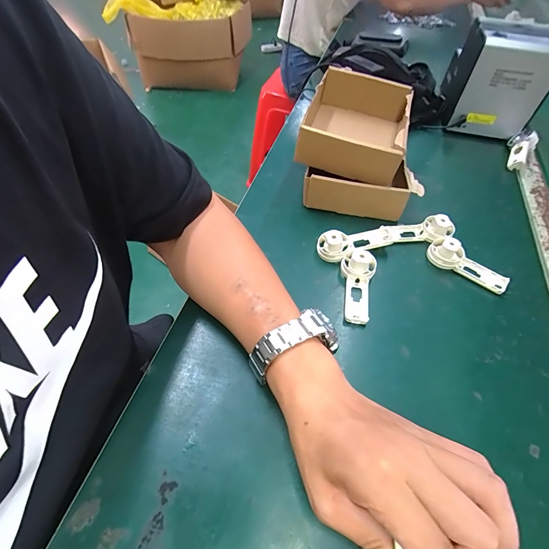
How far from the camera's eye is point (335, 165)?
40.8cm

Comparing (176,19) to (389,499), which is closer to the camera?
(389,499)

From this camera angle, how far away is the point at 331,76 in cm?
48.1

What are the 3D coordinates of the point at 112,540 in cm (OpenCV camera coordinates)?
(-11.7, 19.2, 23.2)

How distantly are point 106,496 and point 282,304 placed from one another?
0.203 metres

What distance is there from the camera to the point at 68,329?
8.91 inches

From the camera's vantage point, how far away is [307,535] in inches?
9.30

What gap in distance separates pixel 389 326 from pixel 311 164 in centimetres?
22.7

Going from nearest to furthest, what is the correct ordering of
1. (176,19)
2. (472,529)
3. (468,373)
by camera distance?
1. (472,529)
2. (468,373)
3. (176,19)

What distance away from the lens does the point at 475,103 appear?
57.8 centimetres

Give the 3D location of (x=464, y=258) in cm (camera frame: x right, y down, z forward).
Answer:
(23.2, -2.0, 39.3)

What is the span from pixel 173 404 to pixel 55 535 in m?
0.114

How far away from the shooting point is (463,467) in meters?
0.187

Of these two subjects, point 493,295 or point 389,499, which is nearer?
point 389,499

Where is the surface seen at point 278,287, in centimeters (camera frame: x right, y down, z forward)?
(0.4, 1.3, 31.2)

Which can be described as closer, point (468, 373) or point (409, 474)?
point (409, 474)

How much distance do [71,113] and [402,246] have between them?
0.365 meters

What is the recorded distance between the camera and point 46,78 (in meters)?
0.196

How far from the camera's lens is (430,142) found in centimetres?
58.4

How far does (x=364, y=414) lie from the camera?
0.227 metres

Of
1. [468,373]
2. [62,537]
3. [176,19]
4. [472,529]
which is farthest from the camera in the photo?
[176,19]

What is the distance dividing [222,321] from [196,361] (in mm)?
48

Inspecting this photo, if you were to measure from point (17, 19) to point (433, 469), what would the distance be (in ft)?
1.147
